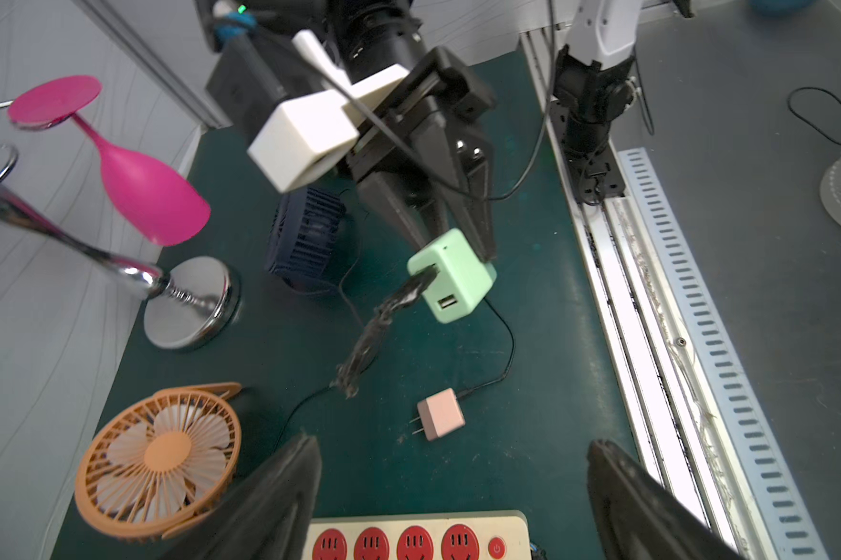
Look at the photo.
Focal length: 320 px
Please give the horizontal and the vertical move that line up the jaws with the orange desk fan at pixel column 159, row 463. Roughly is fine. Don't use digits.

Left by twenty-nine centimetres; down by twenty-one centimetres.

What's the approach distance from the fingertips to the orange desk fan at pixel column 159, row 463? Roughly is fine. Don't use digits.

Fourteen centimetres.

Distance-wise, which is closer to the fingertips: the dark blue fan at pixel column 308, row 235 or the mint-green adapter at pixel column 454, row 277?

The mint-green adapter.

